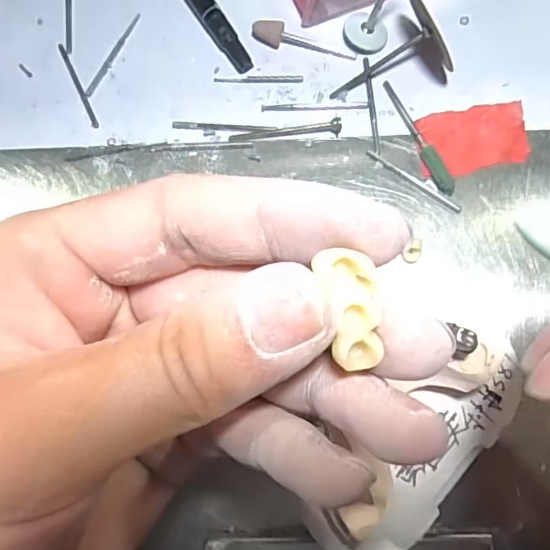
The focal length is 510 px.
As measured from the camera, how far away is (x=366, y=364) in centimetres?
9.5

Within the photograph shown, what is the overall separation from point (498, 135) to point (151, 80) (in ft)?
0.485

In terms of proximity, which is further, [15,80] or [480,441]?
[15,80]

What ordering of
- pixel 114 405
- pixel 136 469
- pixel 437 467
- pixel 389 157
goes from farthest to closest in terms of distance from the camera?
pixel 389 157 > pixel 437 467 > pixel 136 469 > pixel 114 405

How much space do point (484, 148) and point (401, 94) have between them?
4.0cm

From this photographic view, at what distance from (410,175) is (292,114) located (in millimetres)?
55

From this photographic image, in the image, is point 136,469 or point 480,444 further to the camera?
point 480,444

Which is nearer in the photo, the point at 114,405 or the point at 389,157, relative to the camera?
the point at 114,405

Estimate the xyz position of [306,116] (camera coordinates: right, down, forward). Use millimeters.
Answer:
(13, -66, 215)

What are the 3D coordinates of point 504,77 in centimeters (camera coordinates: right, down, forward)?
(9.6, -8.2, 21.3)

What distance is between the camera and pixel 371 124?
0.694ft

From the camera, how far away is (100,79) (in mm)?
224

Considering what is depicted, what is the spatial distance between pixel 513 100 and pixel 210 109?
12.5cm

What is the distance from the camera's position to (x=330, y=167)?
0.209 metres

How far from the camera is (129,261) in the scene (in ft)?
0.352

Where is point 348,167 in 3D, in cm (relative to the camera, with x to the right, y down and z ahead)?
(3.0, -4.4, 20.8)

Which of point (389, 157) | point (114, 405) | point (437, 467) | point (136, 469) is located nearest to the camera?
point (114, 405)

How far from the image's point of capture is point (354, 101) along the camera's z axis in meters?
0.214

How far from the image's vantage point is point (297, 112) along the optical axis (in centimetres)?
21.5

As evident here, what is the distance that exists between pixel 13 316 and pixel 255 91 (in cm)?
15.0

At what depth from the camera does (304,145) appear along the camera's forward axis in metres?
0.211

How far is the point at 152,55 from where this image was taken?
0.741ft
